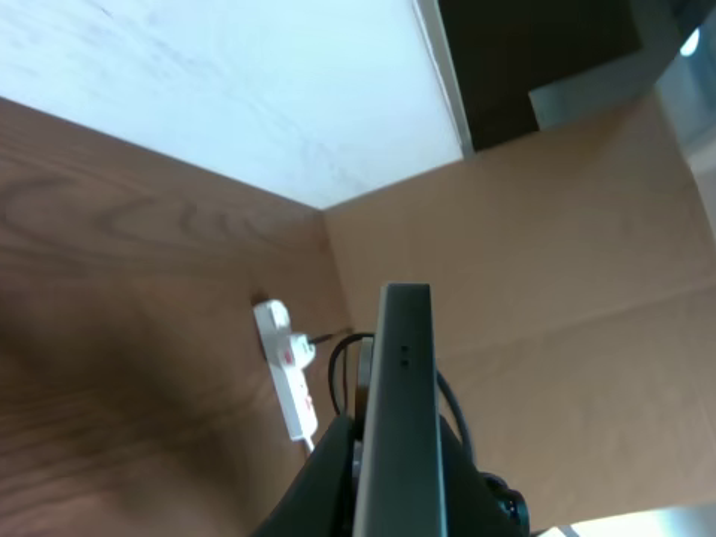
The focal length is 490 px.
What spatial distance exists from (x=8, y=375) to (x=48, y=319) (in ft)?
0.19

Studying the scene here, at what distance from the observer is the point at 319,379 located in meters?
0.89

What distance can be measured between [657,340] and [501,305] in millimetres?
311

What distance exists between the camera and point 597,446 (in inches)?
37.69

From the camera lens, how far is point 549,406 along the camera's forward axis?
0.99 m

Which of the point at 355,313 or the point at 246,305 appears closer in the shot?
the point at 246,305

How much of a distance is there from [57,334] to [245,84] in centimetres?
30.0

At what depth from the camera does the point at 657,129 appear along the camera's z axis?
92.6 cm

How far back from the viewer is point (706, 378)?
0.89 m

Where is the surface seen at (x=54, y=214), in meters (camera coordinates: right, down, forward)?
(-0.272, -0.049, 0.453)

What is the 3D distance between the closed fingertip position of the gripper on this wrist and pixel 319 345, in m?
0.84

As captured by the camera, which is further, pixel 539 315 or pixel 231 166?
pixel 539 315

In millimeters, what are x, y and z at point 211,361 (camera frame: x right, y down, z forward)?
(-178, 114, 604)

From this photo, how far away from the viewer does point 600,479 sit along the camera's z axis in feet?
3.13

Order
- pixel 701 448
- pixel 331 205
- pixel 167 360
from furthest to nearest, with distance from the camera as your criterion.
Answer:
pixel 331 205, pixel 701 448, pixel 167 360

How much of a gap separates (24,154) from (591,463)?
1056 millimetres

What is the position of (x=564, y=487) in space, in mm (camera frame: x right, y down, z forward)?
(431, 456, 976)

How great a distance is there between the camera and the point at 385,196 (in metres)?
1.12

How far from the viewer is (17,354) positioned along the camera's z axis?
381 mm

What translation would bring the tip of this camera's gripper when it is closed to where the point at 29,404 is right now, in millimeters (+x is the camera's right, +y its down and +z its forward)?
(-251, 68, 282)

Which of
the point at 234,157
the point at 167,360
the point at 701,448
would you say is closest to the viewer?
the point at 167,360

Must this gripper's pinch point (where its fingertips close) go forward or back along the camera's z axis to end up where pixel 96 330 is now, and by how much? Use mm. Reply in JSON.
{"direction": "forward", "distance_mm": 361}

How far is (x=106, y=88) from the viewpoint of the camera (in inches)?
18.37

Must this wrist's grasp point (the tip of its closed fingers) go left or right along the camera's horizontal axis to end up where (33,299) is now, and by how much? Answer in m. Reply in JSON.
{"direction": "left", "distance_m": 0.267}

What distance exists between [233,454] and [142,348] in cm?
17.7

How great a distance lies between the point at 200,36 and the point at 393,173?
64.9 cm
